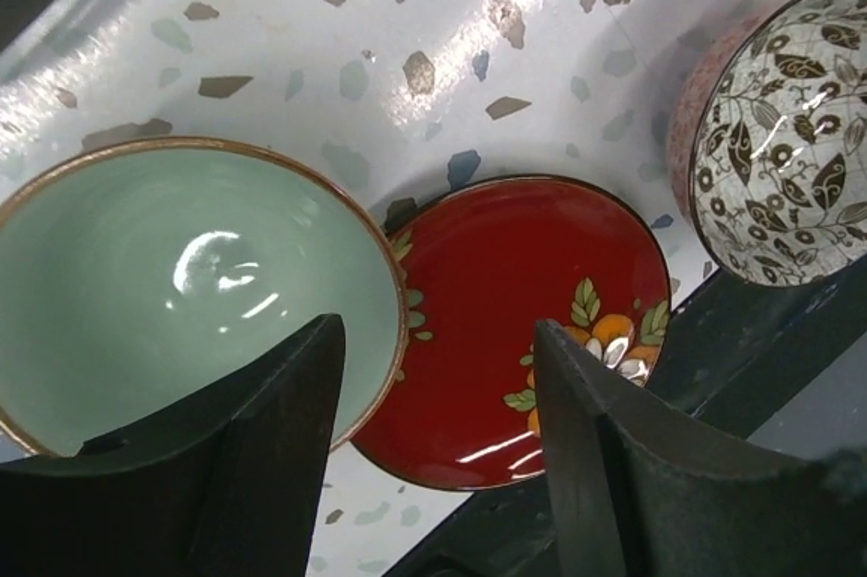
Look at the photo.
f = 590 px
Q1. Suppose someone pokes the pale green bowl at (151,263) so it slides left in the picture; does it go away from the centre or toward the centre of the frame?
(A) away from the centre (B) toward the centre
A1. (A)

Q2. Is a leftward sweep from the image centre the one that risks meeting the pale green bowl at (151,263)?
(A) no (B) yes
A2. (B)

